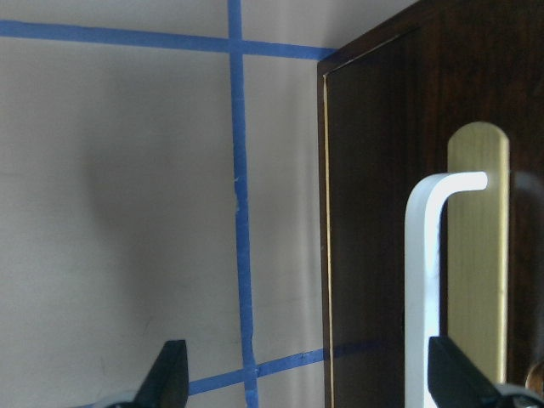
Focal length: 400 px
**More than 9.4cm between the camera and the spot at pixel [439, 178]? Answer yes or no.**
Yes.

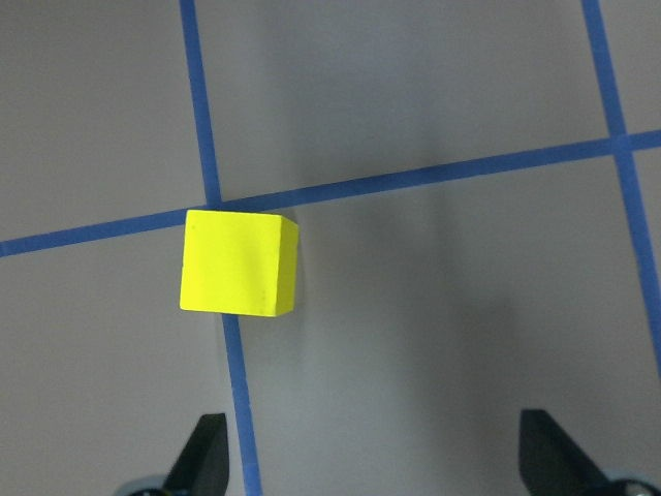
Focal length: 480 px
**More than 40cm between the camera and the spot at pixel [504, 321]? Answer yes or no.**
No.

